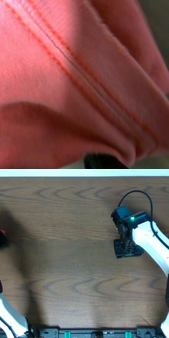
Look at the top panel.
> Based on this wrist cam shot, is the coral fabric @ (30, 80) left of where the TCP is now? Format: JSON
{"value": true}
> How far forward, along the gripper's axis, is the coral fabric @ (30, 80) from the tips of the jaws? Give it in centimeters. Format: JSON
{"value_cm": 2.3}
